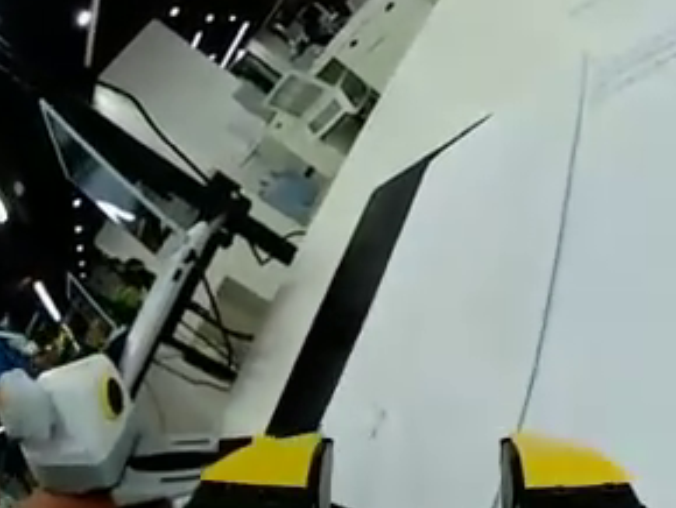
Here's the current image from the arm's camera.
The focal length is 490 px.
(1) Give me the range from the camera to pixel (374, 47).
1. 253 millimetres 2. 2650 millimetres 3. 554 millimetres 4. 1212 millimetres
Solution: 2
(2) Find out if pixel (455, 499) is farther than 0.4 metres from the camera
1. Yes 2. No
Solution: 2
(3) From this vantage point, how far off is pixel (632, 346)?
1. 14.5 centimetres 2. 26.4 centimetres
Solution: 1
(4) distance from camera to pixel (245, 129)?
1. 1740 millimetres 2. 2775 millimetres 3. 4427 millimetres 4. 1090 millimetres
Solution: 3
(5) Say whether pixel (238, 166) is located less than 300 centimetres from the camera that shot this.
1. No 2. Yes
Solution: 1
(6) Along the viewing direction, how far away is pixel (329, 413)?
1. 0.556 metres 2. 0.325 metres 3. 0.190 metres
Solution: 2
